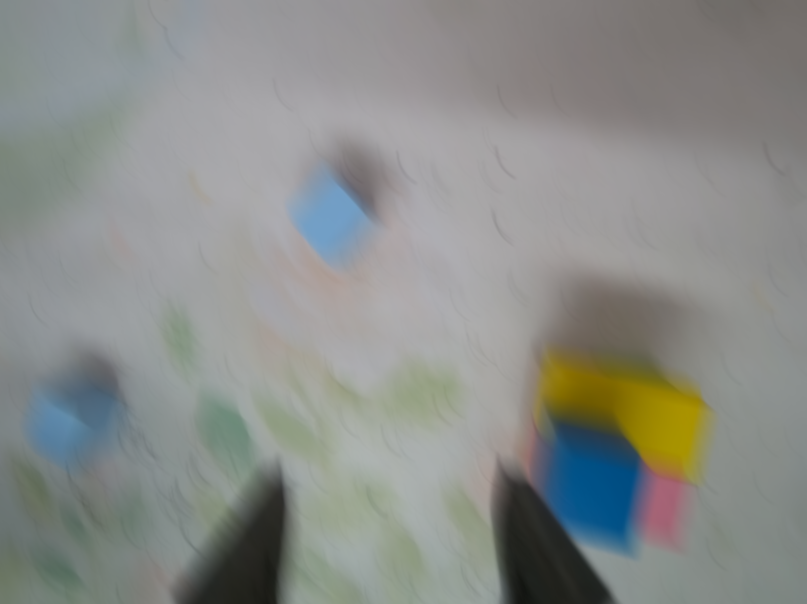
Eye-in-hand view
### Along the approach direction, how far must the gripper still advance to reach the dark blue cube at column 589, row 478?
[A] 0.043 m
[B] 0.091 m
[A] 0.043 m

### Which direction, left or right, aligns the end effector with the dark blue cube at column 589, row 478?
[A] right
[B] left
[A] right

